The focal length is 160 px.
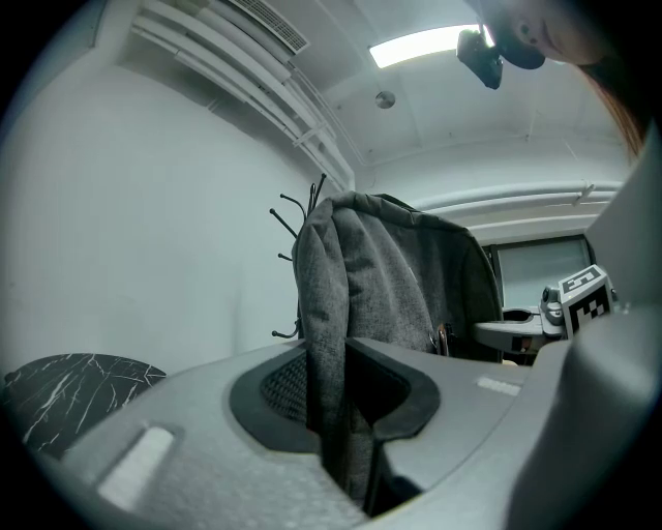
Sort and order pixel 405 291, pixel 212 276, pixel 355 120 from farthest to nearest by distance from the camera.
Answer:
pixel 355 120, pixel 212 276, pixel 405 291

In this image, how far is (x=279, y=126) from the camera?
117.0 centimetres

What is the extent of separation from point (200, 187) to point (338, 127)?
1.60 metres

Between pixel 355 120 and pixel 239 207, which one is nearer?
pixel 239 207

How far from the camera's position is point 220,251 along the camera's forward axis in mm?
961

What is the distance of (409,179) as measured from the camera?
5.602ft

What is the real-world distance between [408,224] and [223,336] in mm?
1230

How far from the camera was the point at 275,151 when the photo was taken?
4.708ft

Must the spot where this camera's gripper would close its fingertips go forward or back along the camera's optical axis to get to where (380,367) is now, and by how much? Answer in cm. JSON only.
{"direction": "back", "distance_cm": 3.8}

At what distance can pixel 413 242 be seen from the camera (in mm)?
186

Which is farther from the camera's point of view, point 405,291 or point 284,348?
point 405,291

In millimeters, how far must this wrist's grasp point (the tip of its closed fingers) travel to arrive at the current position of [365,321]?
21

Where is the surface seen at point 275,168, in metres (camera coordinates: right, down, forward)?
(-0.584, -0.993, 1.436)

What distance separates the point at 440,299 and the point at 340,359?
0.15 meters

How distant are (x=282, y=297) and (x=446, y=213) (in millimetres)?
1729

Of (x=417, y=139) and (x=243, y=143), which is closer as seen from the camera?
(x=243, y=143)

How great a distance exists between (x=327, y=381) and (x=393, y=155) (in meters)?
2.60

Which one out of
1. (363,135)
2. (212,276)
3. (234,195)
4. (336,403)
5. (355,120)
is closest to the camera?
(336,403)

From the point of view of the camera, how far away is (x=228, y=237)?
1.01m

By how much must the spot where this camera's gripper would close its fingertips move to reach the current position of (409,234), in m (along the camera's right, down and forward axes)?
(0.092, -0.090, 0.078)

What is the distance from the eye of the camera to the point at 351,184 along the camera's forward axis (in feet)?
5.89

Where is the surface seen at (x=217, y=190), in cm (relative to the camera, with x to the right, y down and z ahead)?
(-84.4, -53.5, 94.8)

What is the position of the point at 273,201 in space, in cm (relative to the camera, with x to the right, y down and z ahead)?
(-56.0, -59.7, 140.2)

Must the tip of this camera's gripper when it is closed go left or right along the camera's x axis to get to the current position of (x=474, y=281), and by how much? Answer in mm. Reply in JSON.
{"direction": "right", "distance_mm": 179}

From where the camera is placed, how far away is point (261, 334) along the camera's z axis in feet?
3.73

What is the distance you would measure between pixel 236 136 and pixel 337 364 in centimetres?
176.9

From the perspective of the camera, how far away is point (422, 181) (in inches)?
63.43
